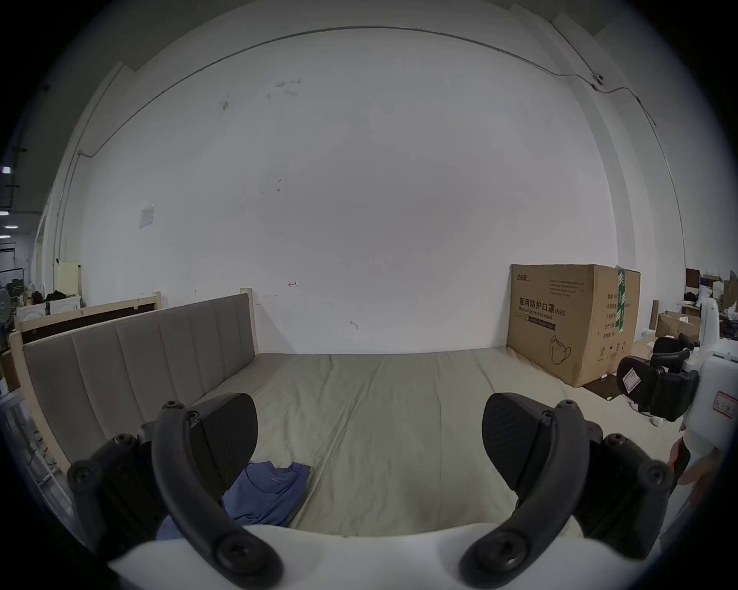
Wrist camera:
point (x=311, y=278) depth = 113.9 cm
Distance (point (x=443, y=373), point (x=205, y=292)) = 144.4 cm
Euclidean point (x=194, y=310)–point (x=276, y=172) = 89.1 cm
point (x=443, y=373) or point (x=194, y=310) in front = Point (x=194, y=310)
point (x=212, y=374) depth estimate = 72.2 cm
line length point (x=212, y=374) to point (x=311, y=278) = 68.3 cm
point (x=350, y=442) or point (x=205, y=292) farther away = Point (x=205, y=292)
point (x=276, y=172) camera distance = 107.4 cm
